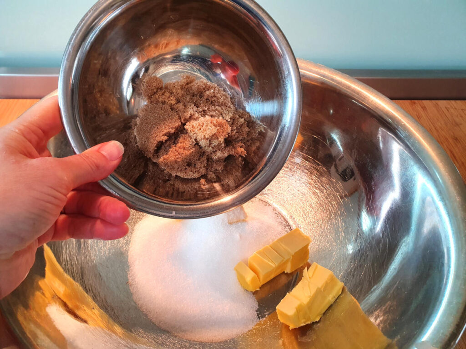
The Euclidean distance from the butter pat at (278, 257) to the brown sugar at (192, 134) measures 11.4 cm.
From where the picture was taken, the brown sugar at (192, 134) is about 28.1 cm away.
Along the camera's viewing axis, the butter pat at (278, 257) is 33.3 cm out.
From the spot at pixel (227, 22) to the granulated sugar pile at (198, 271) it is 17.8 cm.
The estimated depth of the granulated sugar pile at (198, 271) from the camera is 34.7 cm.
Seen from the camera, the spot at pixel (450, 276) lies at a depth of 27.0 cm.
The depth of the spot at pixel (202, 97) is 29.6 cm.
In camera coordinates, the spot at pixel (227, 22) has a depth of 29.5 cm.
